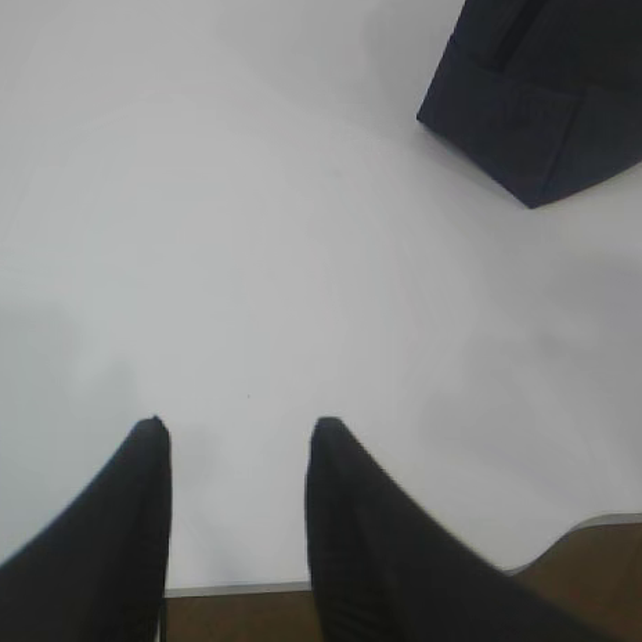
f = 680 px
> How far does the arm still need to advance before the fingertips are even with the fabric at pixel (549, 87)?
35 centimeters
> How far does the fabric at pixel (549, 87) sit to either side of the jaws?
right by 20 centimeters
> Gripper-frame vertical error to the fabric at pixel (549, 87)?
up by 4 centimeters
